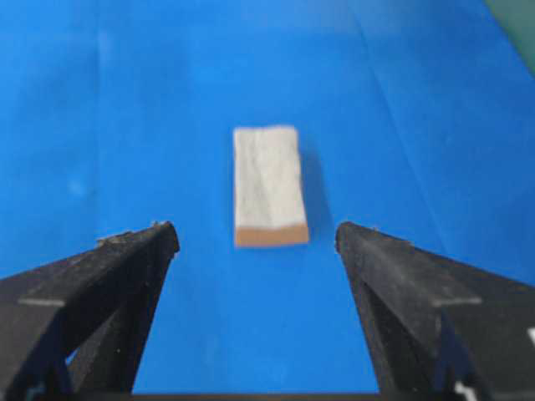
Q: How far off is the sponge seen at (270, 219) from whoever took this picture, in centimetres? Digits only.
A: 42
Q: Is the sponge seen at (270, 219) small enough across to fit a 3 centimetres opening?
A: No.
